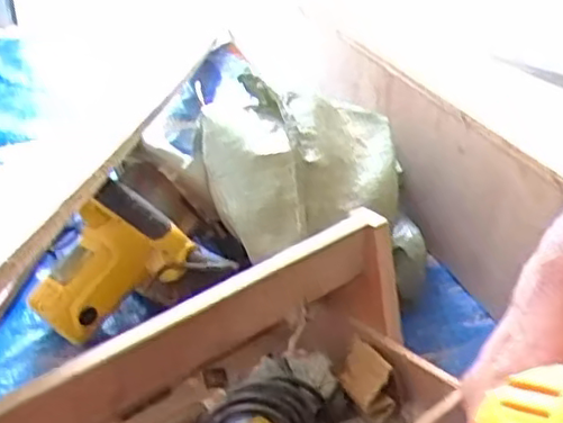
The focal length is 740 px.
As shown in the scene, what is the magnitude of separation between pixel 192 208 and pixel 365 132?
216 millimetres

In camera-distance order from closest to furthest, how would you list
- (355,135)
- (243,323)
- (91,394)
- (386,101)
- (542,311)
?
(542,311) < (91,394) < (243,323) < (355,135) < (386,101)

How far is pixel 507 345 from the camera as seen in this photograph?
28.9 cm

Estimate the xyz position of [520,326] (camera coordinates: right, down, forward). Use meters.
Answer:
(0.093, 0.045, 0.287)

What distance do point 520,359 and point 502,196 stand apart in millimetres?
639

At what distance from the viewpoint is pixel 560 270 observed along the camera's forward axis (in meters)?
0.277

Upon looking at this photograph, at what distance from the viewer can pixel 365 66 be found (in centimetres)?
107.5

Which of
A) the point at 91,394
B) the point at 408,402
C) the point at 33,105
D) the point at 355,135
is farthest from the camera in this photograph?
the point at 33,105

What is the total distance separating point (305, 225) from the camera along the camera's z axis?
693 millimetres

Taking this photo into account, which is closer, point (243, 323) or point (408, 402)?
point (243, 323)

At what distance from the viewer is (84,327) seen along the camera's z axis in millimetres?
794

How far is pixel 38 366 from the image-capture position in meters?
0.807

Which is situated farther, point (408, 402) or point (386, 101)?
point (386, 101)

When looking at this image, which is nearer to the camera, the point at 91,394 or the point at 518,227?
the point at 91,394

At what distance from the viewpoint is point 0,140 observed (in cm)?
130.3

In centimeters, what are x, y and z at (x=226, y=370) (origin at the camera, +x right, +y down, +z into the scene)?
(-5.7, 16.4, 75.9)

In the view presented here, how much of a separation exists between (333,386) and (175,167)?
0.288 metres

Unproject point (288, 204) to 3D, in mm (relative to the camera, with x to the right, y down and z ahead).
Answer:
(6, -7, 703)

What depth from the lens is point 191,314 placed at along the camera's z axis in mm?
554

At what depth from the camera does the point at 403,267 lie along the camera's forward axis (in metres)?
0.835

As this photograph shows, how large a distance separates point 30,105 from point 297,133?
0.953 metres

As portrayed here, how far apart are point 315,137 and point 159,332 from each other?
29.6 centimetres

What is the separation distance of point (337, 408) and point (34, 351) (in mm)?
348
